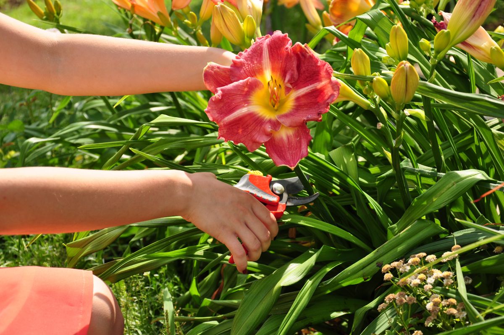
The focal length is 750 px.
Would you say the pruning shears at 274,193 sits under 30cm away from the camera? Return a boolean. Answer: False
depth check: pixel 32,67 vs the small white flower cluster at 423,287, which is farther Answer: Pixel 32,67
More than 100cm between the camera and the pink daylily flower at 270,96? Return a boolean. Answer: False
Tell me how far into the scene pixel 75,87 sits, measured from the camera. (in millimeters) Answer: Around 958mm
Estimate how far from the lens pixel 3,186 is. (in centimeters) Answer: Around 73.9cm
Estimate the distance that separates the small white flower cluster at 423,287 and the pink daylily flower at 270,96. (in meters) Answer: Around 0.254m
